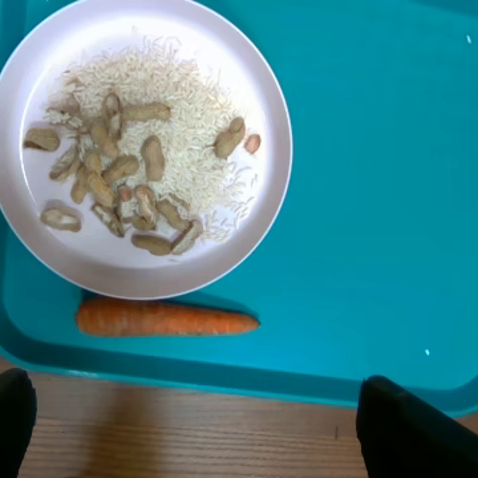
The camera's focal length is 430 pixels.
Q1. Which side edge of the image, right or left, would the orange carrot reach first if pushed sideways along the shortest route out?
1. right
2. left
A1. 2

Q2. If the camera had to dodge the white bowl at <97, 259>, which way should it dodge, left or right?
1. right
2. left
A2. 1

Q3. The white bowl at <97, 259> lands on which side, left or right, if the image is flipped side-to-side?
1. left
2. right
A3. 2

